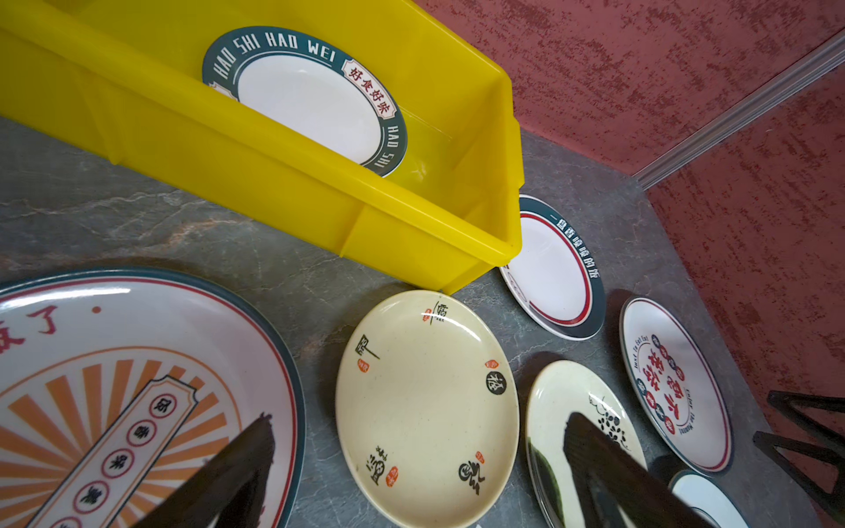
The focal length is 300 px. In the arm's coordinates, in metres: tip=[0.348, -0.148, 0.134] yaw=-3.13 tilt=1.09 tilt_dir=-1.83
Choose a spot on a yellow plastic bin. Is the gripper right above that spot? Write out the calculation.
Yellow plastic bin: pixel (274, 183)
Where the gripper would land: (326, 448)
Offset right in the image ≈ -0.067 m
Offset up in the image ≈ 0.133 m
Image right, in the arm's axes = (cos(yaw), sin(yaw)) = (cos(-3.13), sin(-3.13)) = (-1.000, -0.012)
Image up, in the arm's axes = (-sin(yaw), cos(yaw)) = (0.012, -1.000)
Move = offset right × image right + offset up × image up = -0.067 × (-1.000, -0.012) + 0.133 × (0.012, -1.000) = (0.069, -0.132) m
New position = tip + move = (0.348, -0.148) + (0.069, -0.132) = (0.417, -0.280) m
Distance to move = √(0.069² + (-0.132)²) = 0.149 m
Lined up (within 0.02 m)? 0.149 ≥ 0.02, so no
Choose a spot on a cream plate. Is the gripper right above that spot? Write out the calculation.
Cream plate: pixel (425, 388)
Where the gripper would land: (326, 448)
Offset right in the image ≈ 0.069 m
Offset up in the image ≈ 0.038 m
Image right, in the arm's axes = (cos(yaw), sin(yaw)) = (cos(-3.13), sin(-3.13)) = (-1.000, -0.012)
Image up, in the arm's axes = (-sin(yaw), cos(yaw)) = (0.012, -1.000)
Move = offset right × image right + offset up × image up = 0.069 × (-1.000, -0.012) + 0.038 × (0.012, -1.000) = (-0.069, -0.039) m
New position = tip + move = (0.348, -0.148) + (-0.069, -0.039) = (0.279, -0.187) m
Distance to move = √((-0.069)² + (-0.039)²) = 0.079 m
Lined up (within 0.02 m)? 0.079 ≥ 0.02, so no
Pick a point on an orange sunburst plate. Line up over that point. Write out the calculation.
Orange sunburst plate: pixel (115, 365)
Where the gripper would land: (326, 448)
Offset right in the image ≈ -0.117 m
Offset up in the image ≈ 0.033 m
Image right, in the arm's axes = (cos(yaw), sin(yaw)) = (cos(-3.13), sin(-3.13)) = (-1.000, -0.012)
Image up, in the arm's axes = (-sin(yaw), cos(yaw)) = (0.012, -1.000)
Move = offset right × image right + offset up × image up = -0.117 × (-1.000, -0.012) + 0.033 × (0.012, -1.000) = (0.117, -0.032) m
New position = tip + move = (0.348, -0.148) + (0.117, -0.032) = (0.465, -0.180) m
Distance to move = √(0.117² + (-0.032)²) = 0.121 m
Lined up before the move (within 0.02 m)? 0.121 ≥ 0.02, so no
